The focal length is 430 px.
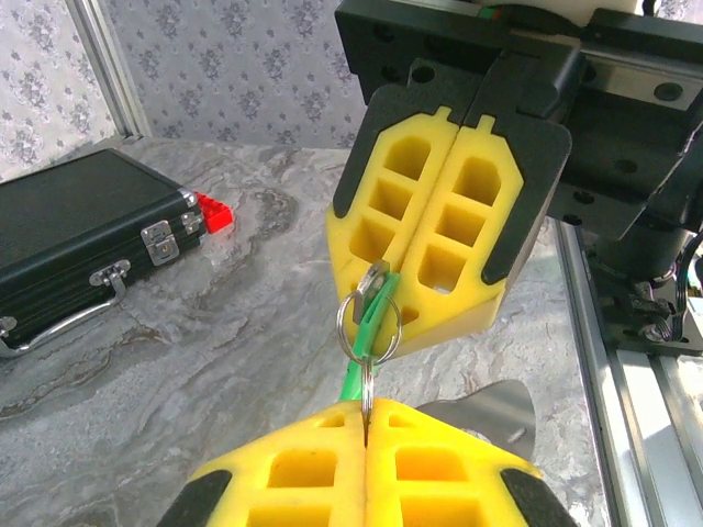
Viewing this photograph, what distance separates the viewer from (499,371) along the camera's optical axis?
1.051 feet

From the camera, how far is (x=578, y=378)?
0.312 metres

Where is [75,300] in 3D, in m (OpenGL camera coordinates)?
(-0.245, -0.031, -0.371)

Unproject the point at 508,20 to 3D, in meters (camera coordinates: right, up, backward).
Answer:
(0.041, 0.067, -0.117)

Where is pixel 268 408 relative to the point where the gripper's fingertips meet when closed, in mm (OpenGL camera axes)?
(-64, -68, -212)

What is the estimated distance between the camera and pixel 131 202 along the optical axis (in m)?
0.408

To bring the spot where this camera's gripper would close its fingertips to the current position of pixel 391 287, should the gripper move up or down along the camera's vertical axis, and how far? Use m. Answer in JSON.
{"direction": "up", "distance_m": 0.029}

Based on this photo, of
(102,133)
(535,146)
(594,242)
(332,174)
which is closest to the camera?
(535,146)

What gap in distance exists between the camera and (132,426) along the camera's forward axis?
0.978 ft

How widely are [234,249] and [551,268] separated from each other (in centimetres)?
32.0

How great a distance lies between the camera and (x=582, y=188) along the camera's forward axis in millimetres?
134

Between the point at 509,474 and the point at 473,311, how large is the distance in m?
0.048

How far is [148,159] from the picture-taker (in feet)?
2.129

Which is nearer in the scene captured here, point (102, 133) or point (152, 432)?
point (152, 432)

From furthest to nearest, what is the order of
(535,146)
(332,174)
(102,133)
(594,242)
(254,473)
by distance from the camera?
(102,133) > (332,174) > (594,242) > (535,146) > (254,473)

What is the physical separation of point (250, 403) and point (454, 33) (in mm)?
274

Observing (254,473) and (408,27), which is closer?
(254,473)

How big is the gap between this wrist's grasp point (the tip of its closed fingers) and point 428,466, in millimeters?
23

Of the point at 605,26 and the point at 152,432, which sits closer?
the point at 605,26

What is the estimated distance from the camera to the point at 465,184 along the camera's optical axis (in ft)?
0.362

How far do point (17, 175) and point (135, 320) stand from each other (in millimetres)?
423

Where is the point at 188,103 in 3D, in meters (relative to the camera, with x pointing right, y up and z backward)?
(-0.300, 0.286, -0.764)

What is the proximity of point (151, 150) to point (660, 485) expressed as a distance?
728mm

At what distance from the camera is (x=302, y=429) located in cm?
7.7

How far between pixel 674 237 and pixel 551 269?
0.099 metres

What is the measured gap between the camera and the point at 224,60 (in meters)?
0.698

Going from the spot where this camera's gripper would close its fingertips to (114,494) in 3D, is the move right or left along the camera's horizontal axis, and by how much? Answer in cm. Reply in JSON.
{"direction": "left", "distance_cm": 15.0}
